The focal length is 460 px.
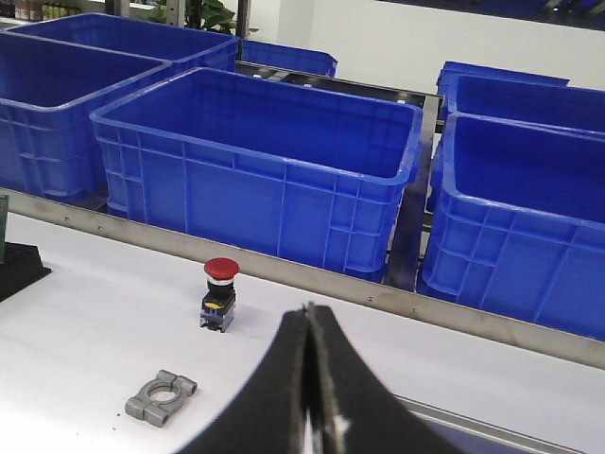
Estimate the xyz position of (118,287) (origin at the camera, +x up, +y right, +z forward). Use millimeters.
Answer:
(-88, -225, 581)

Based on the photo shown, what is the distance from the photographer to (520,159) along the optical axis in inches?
30.75

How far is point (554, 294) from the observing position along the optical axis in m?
0.548

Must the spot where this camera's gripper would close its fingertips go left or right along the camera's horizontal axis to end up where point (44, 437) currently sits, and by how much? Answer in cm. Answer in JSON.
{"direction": "left", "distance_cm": 20.8}

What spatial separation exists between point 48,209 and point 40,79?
427mm

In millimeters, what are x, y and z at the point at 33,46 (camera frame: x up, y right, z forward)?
(344, -541, 954)

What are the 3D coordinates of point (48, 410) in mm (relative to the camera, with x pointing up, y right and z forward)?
(-166, -215, 403)

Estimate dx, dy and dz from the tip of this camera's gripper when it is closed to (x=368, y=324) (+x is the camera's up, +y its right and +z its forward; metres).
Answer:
(-0.102, 0.082, 0.460)

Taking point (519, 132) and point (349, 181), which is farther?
point (519, 132)

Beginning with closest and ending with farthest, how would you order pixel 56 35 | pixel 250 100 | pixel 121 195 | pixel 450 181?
pixel 450 181 < pixel 121 195 < pixel 250 100 < pixel 56 35

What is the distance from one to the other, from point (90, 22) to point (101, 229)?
798mm

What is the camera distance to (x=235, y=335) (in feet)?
1.719

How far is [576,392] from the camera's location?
20.22 inches

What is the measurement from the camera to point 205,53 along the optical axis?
1.000 meters

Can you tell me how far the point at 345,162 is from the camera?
860 millimetres

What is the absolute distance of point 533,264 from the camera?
0.537m

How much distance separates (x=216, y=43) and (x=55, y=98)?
0.403 m

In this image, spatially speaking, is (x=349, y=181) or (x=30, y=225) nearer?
(x=349, y=181)

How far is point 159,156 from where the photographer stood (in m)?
0.612

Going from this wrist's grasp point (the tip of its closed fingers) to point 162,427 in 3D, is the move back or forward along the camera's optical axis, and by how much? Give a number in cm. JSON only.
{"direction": "forward", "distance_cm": 28.4}

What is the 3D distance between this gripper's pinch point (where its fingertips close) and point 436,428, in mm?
381

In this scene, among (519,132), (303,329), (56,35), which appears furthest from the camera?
(56,35)

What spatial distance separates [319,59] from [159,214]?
5.255 ft

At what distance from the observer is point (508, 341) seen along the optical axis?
58.1 cm

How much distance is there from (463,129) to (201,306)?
1.710 ft

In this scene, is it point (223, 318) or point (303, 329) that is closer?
point (303, 329)

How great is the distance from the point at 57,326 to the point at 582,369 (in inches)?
23.51
